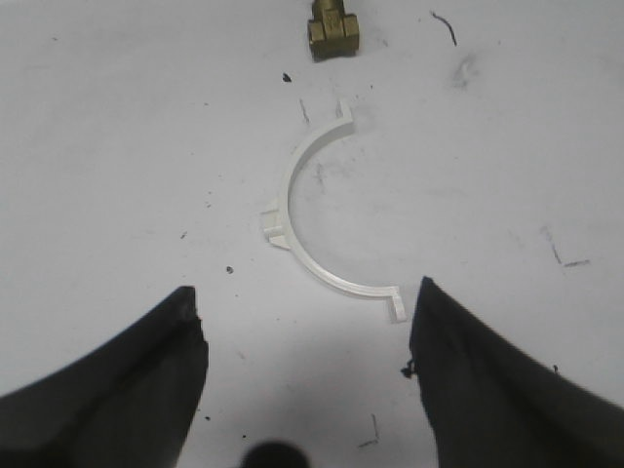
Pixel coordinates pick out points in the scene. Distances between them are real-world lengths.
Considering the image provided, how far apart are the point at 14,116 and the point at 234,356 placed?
22.3cm

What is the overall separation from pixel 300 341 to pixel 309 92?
6.70 inches

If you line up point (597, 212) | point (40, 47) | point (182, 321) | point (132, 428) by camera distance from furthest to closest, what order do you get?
point (40, 47), point (597, 212), point (182, 321), point (132, 428)

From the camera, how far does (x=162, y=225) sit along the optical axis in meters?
0.307

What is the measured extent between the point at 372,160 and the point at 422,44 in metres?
0.100

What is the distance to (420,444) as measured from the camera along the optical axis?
27.2 centimetres

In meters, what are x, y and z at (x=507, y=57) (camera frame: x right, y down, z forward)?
(0.140, -0.112, 0.348)

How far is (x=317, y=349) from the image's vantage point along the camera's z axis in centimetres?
28.6

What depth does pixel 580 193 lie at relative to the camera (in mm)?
317

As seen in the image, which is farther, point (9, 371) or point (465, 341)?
point (9, 371)

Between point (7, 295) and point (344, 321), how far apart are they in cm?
20.6

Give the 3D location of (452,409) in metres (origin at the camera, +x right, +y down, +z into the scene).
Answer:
(0.028, 0.040, 0.097)

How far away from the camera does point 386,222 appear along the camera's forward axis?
310 millimetres

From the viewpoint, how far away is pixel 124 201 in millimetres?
312

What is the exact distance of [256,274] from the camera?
299 mm

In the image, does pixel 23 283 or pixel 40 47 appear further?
pixel 40 47

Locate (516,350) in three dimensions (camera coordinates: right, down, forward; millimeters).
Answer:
(36, 25, 86)

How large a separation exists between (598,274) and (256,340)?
0.706ft

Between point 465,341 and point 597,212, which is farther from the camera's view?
point 597,212

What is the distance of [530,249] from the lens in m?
0.305

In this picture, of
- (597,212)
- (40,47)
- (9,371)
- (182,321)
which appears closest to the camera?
(182,321)

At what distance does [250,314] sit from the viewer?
0.957ft

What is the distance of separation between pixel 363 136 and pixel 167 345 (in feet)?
0.835
